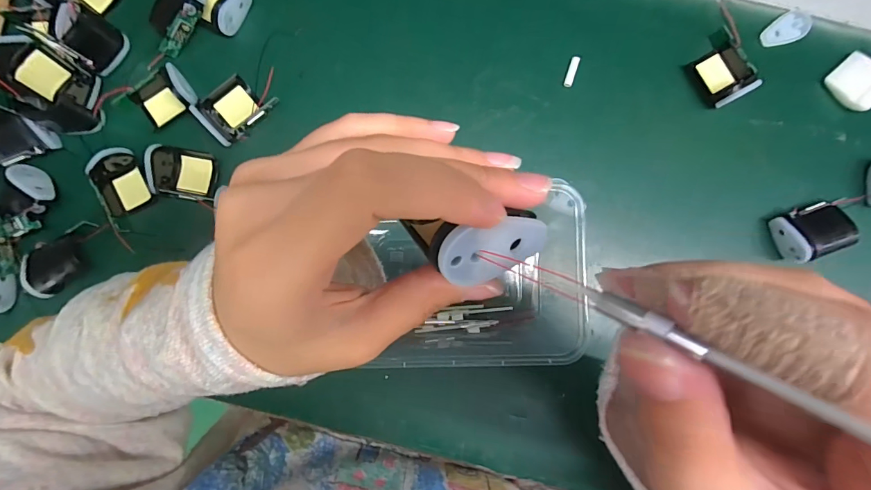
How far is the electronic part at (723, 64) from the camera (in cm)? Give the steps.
Edge pixels: (716, 32), (756, 89)
Physical size: about 5.2 cm
Apparent size = sqrt((756 - 716)^2 + (89 - 32)^2) = 70 px
Focal length: about 400 px
Depth = focal length * physical size / apparent size = 400 * 5.2 / 70 = 29.7 cm
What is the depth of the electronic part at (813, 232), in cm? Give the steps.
Edge pixels: (774, 247), (851, 219)
Physical size: about 6.0 cm
Apparent size = sqrt((851 - 774)^2 + (247 - 219)^2) = 82 px
Depth = focal length * physical size / apparent size = 400 * 6.0 / 82 = 29.3 cm
